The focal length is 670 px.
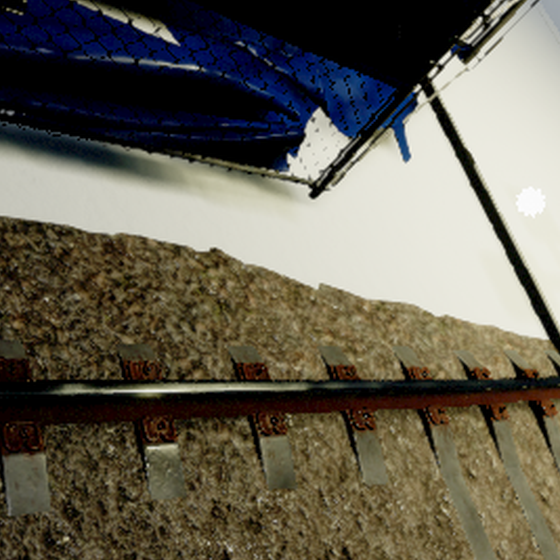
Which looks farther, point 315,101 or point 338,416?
point 315,101

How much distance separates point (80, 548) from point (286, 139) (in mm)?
3265

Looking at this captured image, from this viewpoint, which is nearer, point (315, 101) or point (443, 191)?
point (315, 101)

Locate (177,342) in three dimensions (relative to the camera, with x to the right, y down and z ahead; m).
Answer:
(-0.55, 0.36, 3.61)

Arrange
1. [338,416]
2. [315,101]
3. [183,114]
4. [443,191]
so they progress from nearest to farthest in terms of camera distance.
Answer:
[338,416] < [183,114] < [315,101] < [443,191]

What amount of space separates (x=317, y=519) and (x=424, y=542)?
2.67 ft

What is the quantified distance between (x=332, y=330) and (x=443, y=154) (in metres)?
3.52

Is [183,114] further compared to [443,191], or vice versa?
[443,191]

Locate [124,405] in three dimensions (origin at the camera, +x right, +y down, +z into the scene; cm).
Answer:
(-72, 60, 309)

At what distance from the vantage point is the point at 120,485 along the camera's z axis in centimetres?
293

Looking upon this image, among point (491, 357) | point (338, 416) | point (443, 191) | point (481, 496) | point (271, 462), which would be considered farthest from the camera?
point (443, 191)

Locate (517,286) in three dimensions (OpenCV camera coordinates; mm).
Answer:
(2327, 98, 6613)

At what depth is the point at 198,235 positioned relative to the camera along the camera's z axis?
4.39 m

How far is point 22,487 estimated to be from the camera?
8.73 feet

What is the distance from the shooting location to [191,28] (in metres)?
5.58

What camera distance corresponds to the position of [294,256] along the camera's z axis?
4.84 meters

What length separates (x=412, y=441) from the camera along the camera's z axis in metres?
4.29

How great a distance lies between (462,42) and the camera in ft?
14.6

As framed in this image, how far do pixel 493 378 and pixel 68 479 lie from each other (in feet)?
11.9

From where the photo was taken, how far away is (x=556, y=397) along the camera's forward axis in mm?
5598

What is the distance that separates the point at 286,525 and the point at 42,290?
5.60ft

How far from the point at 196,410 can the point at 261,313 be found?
1.01 metres

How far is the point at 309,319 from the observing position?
443 centimetres
